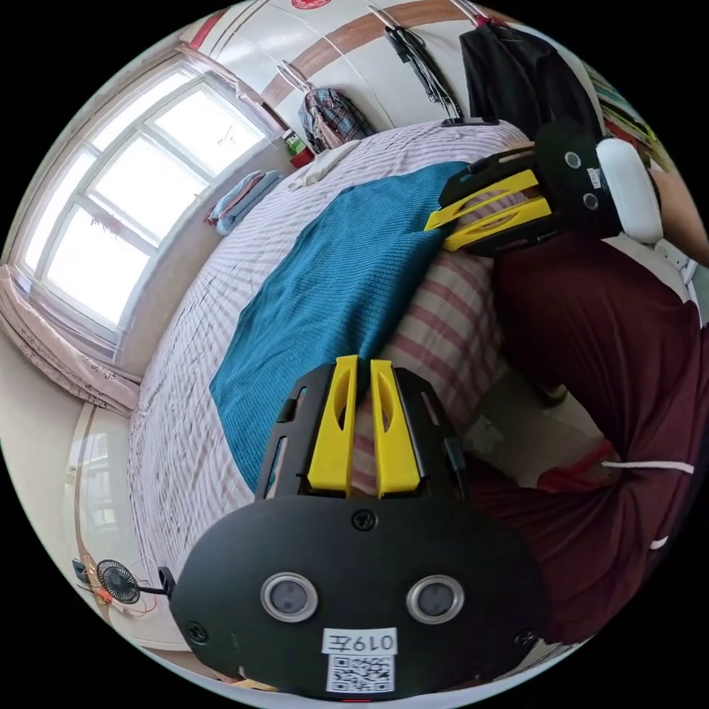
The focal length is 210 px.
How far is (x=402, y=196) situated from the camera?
1.214 feet

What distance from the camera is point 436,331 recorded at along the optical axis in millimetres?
295

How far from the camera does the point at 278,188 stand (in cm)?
142.3

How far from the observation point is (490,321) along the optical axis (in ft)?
1.259

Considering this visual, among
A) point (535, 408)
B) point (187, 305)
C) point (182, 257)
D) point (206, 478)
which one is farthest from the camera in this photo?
point (182, 257)

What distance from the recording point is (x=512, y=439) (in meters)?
0.748

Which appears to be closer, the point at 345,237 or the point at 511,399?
the point at 345,237

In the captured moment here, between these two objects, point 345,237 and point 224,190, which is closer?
point 345,237

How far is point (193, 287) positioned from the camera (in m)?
1.650

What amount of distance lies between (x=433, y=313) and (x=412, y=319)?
0.117 feet

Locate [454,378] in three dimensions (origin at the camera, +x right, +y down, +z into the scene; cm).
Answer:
(16.3, 3.6, 32.5)

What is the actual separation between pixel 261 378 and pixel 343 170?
1044mm

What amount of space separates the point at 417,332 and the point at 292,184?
1.535 meters

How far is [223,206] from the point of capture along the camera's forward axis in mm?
1514

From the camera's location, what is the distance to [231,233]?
1.646 m

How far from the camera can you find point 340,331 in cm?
29.0

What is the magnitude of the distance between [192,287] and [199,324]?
4.087 feet

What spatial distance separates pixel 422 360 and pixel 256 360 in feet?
1.165

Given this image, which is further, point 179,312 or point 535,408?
point 179,312

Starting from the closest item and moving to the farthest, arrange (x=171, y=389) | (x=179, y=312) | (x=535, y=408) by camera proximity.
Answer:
(x=535, y=408) < (x=171, y=389) < (x=179, y=312)

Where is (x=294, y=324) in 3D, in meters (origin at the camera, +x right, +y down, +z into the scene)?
(-0.125, -0.065, 0.400)

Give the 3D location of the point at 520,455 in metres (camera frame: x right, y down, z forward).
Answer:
(0.740, 0.445, 0.706)

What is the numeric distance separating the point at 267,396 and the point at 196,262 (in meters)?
2.765
